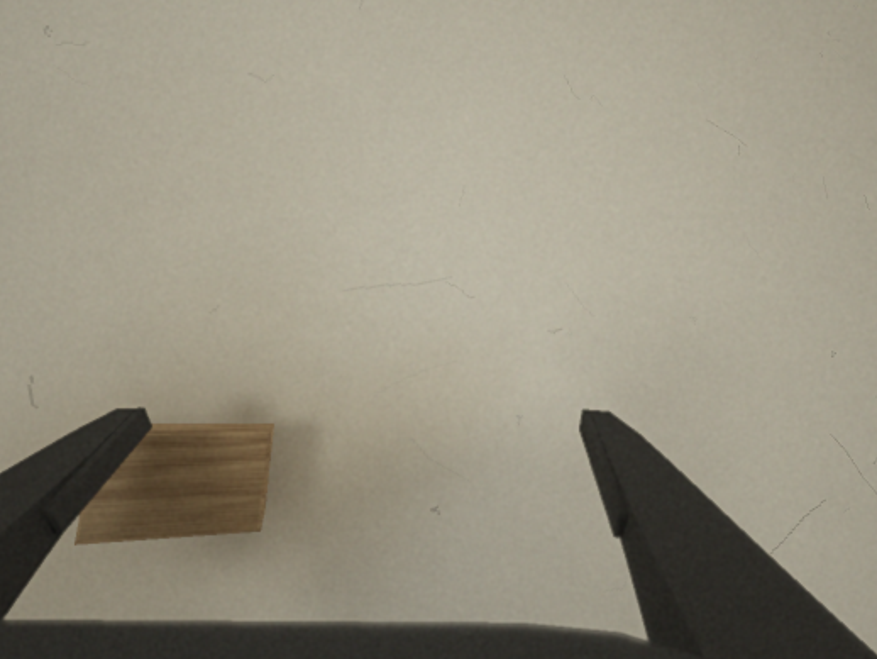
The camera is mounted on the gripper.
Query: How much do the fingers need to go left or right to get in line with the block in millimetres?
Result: left 43 mm
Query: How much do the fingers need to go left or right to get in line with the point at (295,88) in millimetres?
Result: left 33 mm
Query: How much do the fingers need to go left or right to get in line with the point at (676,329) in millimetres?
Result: right 106 mm
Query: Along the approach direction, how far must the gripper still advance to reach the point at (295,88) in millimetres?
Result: ~85 mm
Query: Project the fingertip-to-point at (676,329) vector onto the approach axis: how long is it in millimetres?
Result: ~82 mm
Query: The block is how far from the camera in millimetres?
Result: ~103 mm
